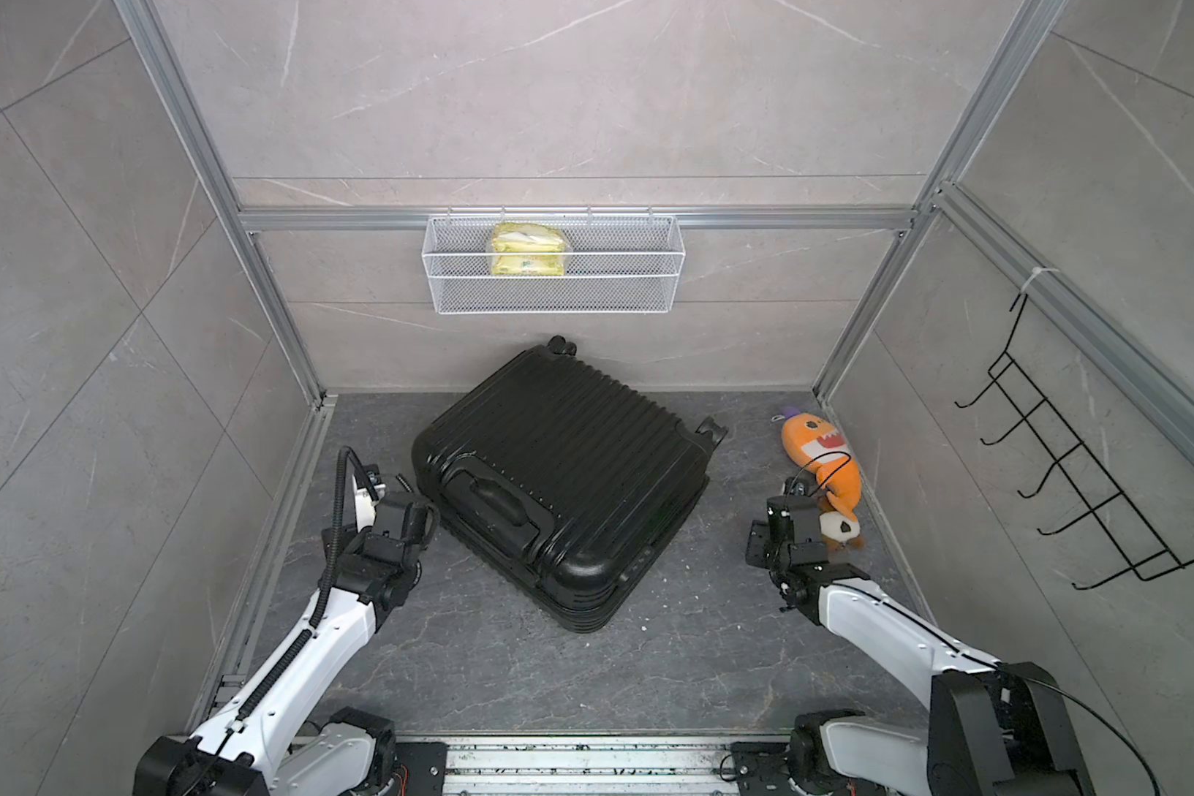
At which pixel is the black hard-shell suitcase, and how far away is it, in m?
(556, 474), 0.808 m
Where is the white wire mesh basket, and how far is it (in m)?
(504, 264), 0.881 m
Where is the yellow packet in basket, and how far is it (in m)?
(518, 248), 0.895 m
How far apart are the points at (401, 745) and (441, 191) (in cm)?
87.7
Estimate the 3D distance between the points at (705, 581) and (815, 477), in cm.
31.4
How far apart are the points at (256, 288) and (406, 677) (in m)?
0.76
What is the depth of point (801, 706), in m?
0.81
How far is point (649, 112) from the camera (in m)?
0.82
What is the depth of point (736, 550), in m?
0.98
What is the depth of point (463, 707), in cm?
80.9
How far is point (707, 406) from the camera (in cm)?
120.6
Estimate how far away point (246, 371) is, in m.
1.02
